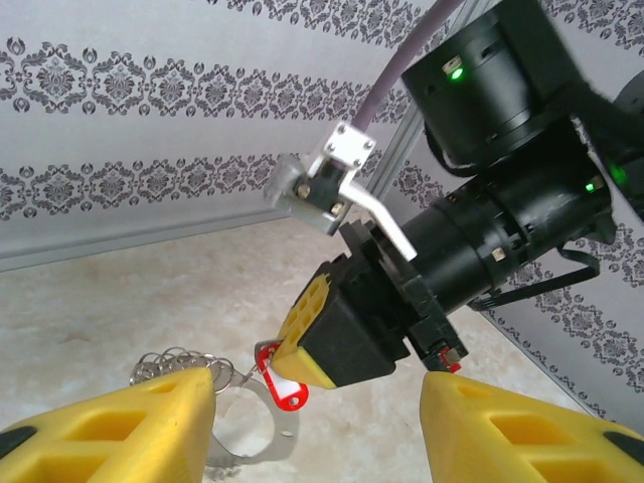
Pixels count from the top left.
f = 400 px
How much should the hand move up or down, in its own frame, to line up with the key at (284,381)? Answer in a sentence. You'd move 4.3 inches down.
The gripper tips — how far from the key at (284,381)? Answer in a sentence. Distance is 6.1 inches.
